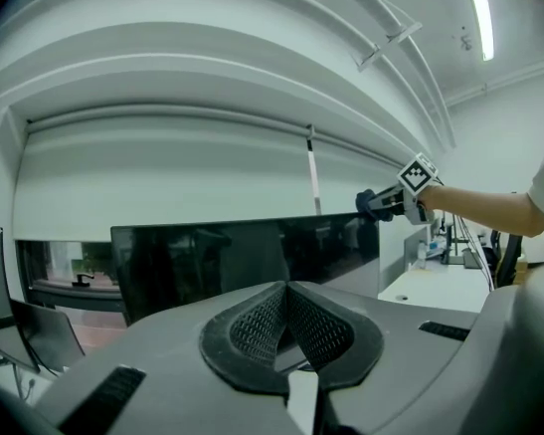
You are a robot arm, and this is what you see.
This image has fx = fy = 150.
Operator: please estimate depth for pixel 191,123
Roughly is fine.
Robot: 605 millimeters
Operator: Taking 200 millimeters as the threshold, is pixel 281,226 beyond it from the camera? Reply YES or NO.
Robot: YES
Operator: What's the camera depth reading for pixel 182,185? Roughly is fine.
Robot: 586 millimeters
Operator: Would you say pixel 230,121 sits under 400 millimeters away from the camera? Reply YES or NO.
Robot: NO
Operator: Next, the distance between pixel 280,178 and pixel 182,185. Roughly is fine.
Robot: 478 millimeters
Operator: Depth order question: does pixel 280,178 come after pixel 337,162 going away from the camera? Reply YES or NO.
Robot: NO
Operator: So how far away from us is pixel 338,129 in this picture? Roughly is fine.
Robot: 880 millimeters
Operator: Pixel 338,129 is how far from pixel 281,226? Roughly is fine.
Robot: 971 millimeters
